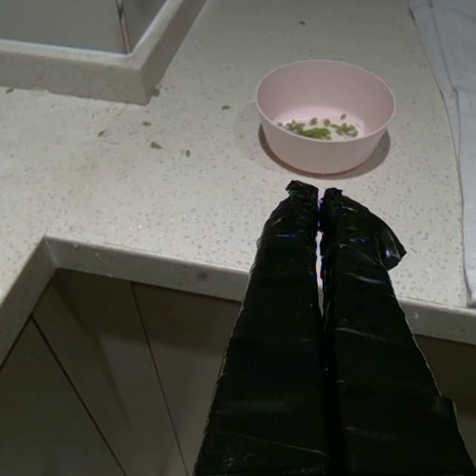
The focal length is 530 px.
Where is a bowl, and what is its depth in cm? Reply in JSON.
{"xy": [328, 95], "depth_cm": 49.7}
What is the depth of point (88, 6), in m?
0.455
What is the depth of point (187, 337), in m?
0.510
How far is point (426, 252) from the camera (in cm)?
40.2
